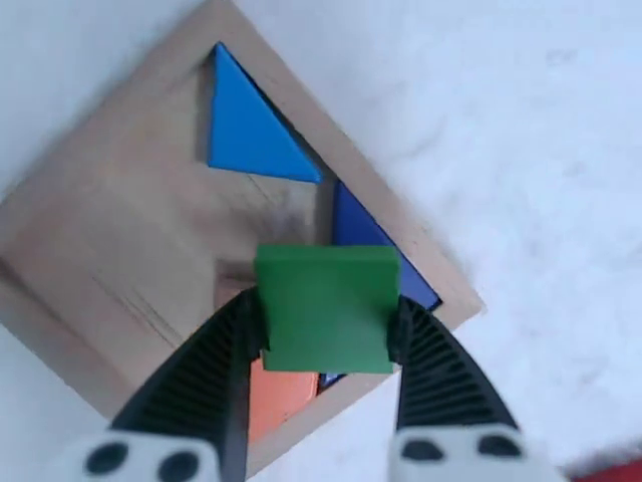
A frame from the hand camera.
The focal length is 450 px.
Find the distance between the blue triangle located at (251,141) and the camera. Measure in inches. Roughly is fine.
5 in.
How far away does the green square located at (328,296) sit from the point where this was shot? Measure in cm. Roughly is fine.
12 cm.
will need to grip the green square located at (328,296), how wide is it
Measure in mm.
36 mm.
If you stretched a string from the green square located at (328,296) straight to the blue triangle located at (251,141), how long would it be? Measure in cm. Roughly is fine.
5 cm.
